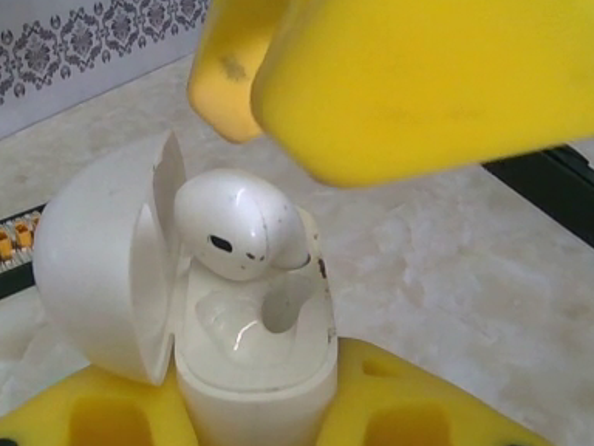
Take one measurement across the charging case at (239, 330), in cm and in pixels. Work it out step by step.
Physical size ≈ 4.2 cm
Edges: (86, 168), (322, 418)
Apparent size = √((322 − 86)² + (418 − 168)²) = 344 px
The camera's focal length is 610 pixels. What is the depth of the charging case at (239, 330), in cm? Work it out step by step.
Distance = focal length × physical size ÷ apparent size = 610 × 4.2 ÷ 344 = 7.4 cm
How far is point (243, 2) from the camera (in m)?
0.118
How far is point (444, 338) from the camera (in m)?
0.372
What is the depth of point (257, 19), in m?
0.119
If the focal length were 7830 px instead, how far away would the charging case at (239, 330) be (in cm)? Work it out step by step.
Distance = focal length × physical size ÷ apparent size = 7830 × 4.2 ÷ 344 = 95.6 cm
